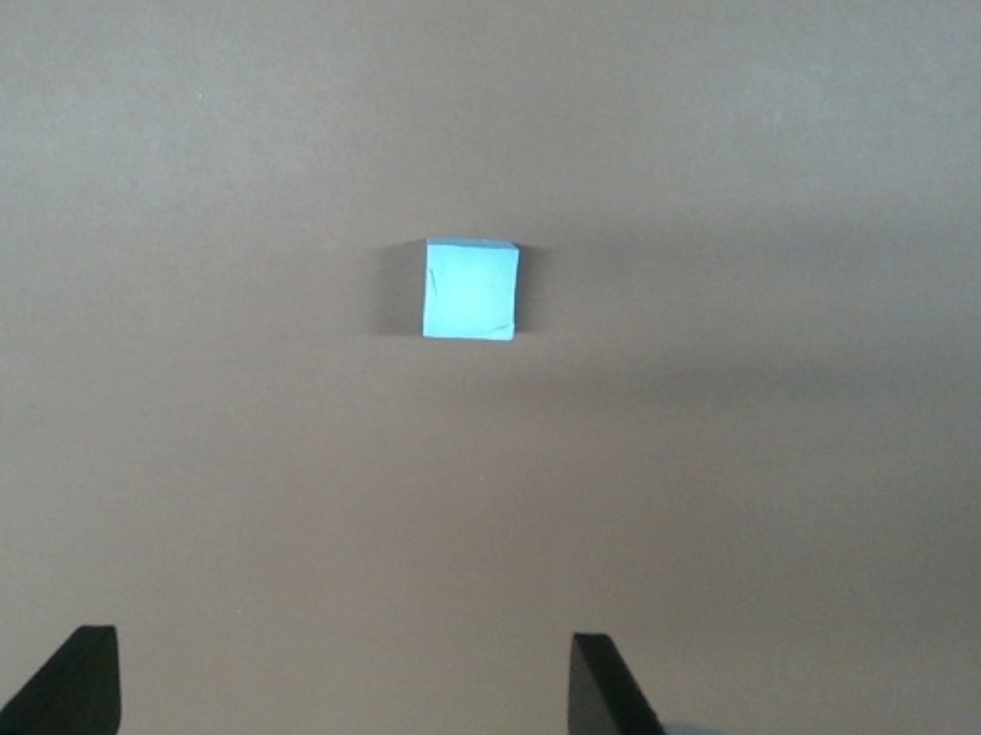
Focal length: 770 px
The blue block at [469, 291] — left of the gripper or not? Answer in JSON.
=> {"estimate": false}
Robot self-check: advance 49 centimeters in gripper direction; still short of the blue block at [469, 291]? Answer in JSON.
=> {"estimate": false}
